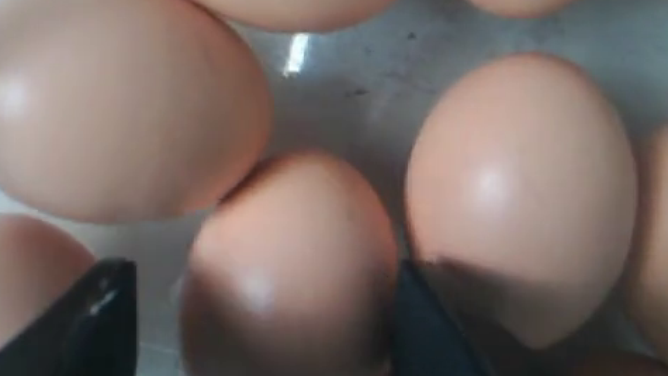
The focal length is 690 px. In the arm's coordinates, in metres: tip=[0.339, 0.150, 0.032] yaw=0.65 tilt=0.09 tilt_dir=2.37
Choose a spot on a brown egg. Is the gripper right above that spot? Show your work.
Brown egg: pixel (100, 97)
Going straight down, the gripper lands at: (269, 308)
Gap right in the picture ≈ -0.026 m
Gap up in the picture ≈ 0.039 m
Picture right, in the arm's axes = (cos(yaw), sin(yaw)) = (cos(0.65), sin(0.65)) = (0.796, 0.605)
Picture up, in the arm's axes = (-sin(yaw), cos(yaw)) = (-0.605, 0.796)
Move = gap right × picture right + gap up × picture up = -0.026 × (0.796, 0.605) + 0.039 × (-0.605, 0.796) = (-0.044, 0.015) m
New position = tip + move = (0.339, 0.150) + (-0.044, 0.015) = (0.295, 0.165) m
Distance to move = √((-0.044)² + 0.015²) = 0.046 m
Lined up (within 0.02 m)? 0.046 ≥ 0.02, so no
